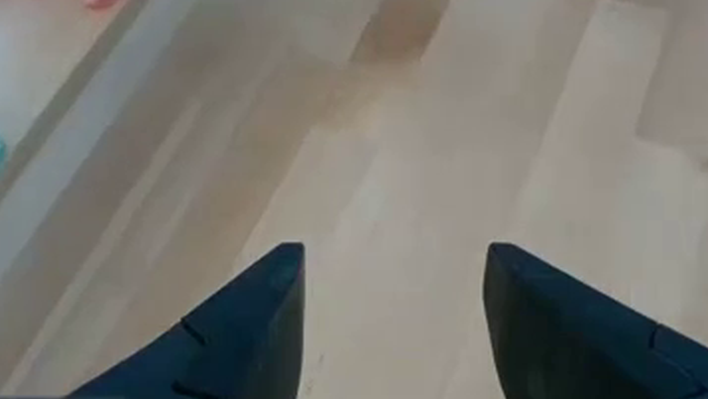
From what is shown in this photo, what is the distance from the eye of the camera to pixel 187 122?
439 millimetres

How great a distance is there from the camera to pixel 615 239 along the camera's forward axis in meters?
0.354

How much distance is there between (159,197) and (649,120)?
307 mm

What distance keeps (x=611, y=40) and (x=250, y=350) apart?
401mm

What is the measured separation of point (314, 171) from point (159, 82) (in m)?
0.145

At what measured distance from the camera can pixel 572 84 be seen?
1.317 feet

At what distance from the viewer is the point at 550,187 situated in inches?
14.71

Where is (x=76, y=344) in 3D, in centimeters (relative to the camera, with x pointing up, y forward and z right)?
(-8.6, 38.0, -16.6)

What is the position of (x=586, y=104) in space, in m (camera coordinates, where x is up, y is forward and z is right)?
(0.059, 0.393, 0.141)

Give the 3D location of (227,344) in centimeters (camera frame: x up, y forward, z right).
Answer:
(-1.6, 7.2, -1.4)

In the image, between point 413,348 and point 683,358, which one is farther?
point 413,348

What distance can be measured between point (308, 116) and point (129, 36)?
170 millimetres

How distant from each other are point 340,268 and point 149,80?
0.687ft

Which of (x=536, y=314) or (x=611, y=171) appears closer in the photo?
(x=536, y=314)

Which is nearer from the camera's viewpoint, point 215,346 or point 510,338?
point 215,346

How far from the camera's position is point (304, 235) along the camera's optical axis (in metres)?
0.387

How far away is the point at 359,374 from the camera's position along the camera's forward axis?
34.5cm

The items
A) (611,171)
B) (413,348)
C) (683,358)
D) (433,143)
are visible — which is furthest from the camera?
(433,143)

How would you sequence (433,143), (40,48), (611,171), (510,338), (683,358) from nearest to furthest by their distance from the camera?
(683,358)
(510,338)
(40,48)
(611,171)
(433,143)

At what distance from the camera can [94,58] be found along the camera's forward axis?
28.6 centimetres

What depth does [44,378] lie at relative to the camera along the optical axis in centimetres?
37.4

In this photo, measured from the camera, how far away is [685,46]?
0.400m

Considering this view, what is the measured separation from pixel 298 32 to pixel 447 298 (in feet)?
0.726
